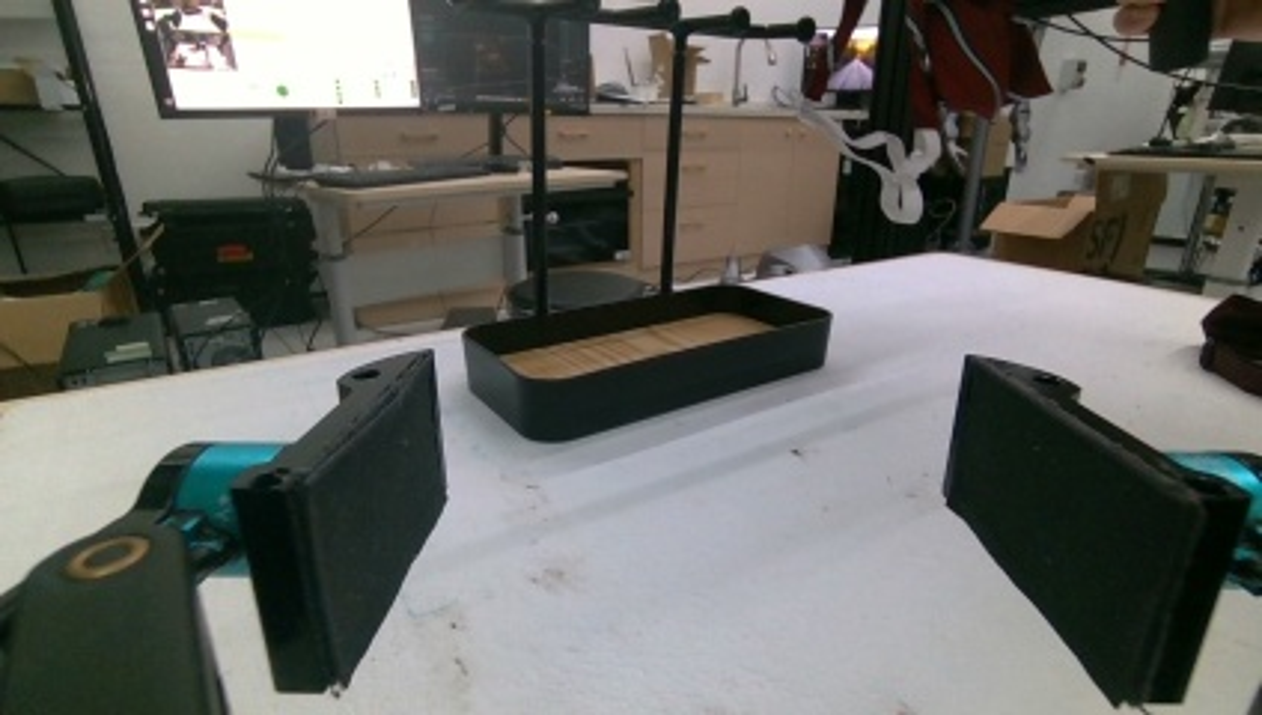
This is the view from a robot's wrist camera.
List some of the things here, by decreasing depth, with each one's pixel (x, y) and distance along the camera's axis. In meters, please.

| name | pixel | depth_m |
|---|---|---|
| cardboard box | [998, 144] | 3.498 |
| wooden drawer cabinet | [703, 233] | 3.210 |
| cardboard box | [659, 46] | 3.139 |
| wooden drawer cabinet | [703, 177] | 3.116 |
| wooden drawer cabinet | [697, 132] | 3.033 |
| wooden drawer cabinet | [569, 138] | 2.707 |
| wooden drawer cabinet | [343, 138] | 2.267 |
| cardboard box | [1105, 233] | 2.120 |
| cardboard box | [37, 314] | 1.826 |
| computer monitor | [465, 61] | 1.798 |
| black keyboard | [355, 180] | 1.396 |
| computer monitor | [203, 58] | 1.339 |
| black jewelry stand | [569, 373] | 0.345 |
| red cloth | [965, 55] | 0.287 |
| black fabric object | [1123, 549] | 0.074 |

